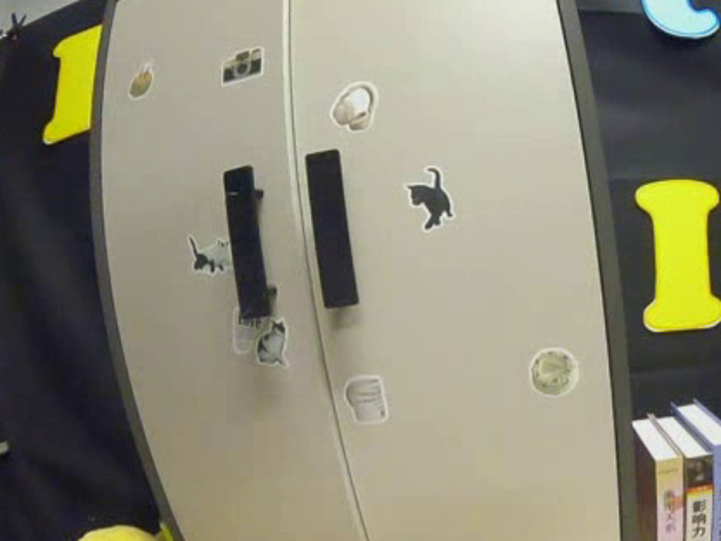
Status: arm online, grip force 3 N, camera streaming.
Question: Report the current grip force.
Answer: The grip force is 3 N.

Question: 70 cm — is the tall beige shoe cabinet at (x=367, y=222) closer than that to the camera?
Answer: yes

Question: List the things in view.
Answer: There is a beige cabinet with black handles and stickers, yellow and blue letter-like shapes, dark fabric and some books.

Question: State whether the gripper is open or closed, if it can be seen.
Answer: No gripper is clearly visible.

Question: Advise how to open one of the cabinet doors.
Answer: Grip its handle and pull gently.

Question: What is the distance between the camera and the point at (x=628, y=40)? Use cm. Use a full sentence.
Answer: The range from the camera to the point at (x=628, y=40) is 86.3 cm.

